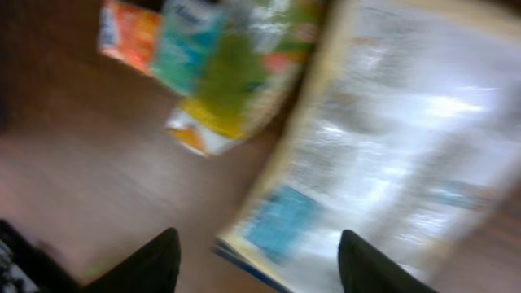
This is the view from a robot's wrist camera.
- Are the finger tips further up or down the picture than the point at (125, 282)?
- The finger tips are further up in the picture.
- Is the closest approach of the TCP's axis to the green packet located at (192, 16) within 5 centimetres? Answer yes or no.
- no
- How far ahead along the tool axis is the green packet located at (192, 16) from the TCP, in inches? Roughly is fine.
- 6 inches in the pointing direction.
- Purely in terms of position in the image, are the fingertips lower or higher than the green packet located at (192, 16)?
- The fingertips are lower in the image.
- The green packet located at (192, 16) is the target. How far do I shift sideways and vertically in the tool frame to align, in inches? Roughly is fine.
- It's 2 inches left and 3 inches up in the gripper's frame.
